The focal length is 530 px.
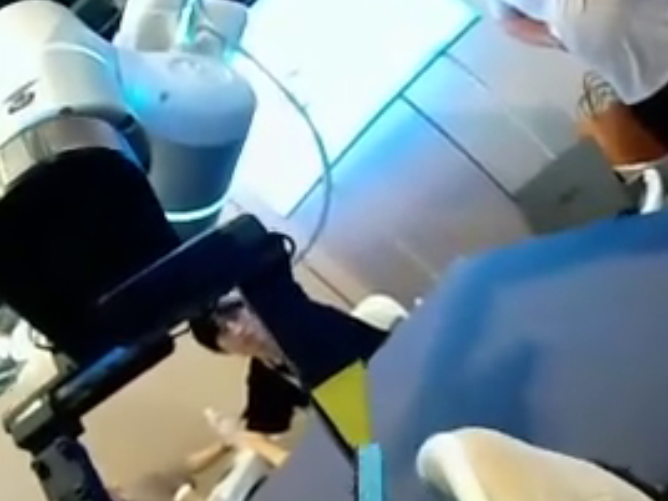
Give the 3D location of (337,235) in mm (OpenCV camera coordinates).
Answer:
(14, -61, 2126)

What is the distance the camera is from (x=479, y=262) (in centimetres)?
83.4

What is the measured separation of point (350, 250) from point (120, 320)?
1940mm

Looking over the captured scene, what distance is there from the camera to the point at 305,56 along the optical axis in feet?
6.16

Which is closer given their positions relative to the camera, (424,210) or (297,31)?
(297,31)

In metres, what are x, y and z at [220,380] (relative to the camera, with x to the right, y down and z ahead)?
(-0.510, 0.557, 2.260)

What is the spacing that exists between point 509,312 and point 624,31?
85.3 centimetres

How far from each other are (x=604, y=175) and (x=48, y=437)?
1443 millimetres

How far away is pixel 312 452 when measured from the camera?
77.8 cm

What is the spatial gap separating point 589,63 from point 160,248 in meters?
1.21

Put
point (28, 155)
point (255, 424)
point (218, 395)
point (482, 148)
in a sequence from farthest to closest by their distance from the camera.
1. point (218, 395)
2. point (482, 148)
3. point (255, 424)
4. point (28, 155)

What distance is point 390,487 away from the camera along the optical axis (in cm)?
43.0

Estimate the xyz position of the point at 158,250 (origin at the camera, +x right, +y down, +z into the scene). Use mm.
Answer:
(-68, -3, 198)

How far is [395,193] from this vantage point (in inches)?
81.74

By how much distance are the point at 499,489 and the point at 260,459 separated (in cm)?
177.8

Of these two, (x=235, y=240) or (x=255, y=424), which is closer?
(x=235, y=240)

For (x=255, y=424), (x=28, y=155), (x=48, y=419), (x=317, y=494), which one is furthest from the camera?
(x=255, y=424)

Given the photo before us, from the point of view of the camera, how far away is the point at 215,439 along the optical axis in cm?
223.8

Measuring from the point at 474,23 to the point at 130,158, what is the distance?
1860mm

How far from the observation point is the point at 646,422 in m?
0.22

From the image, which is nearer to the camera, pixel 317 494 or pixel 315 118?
pixel 317 494

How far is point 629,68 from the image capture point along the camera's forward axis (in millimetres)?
1019

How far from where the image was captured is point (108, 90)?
256 millimetres
